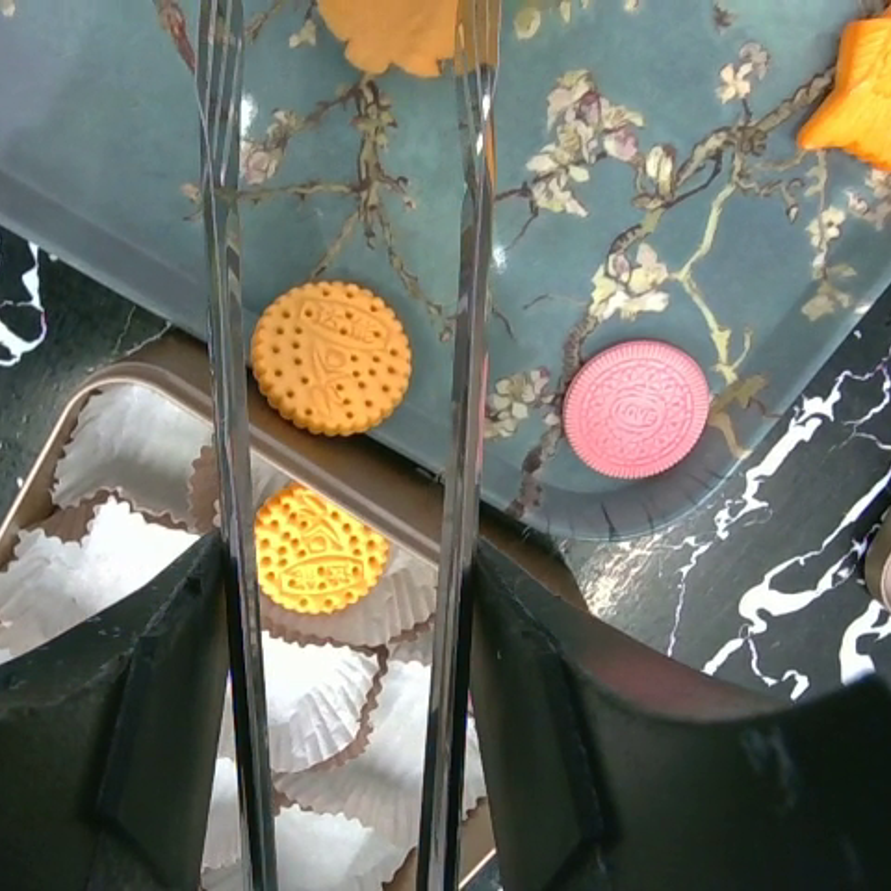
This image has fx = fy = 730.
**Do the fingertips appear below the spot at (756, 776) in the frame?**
Nope.

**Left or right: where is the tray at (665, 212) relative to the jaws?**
Right.

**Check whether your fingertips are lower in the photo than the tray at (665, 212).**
Yep.

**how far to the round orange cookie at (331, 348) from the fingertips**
8.2 cm.

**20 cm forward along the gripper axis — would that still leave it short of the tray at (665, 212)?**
Nope.

